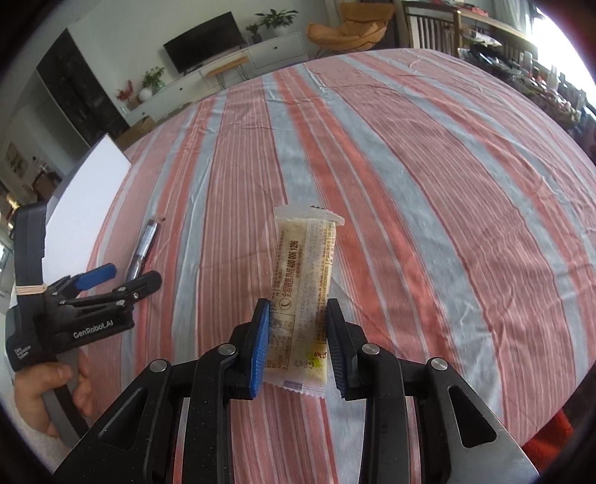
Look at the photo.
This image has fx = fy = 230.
Operator: Which is nearer in depth, the surface at (389,218) or the surface at (277,334)?
Robot: The surface at (277,334)
Operator: Please report how much more distance separates the camera from the surface at (173,94) than from the surface at (109,255).
Robot: 1788 mm
Operator: Find which of the surface at (154,302) and the surface at (146,92) lies farther from the camera.
Robot: The surface at (146,92)
Operator: How much distance lies between the surface at (277,334) and the surface at (154,302), point to point?
Robot: 135 mm
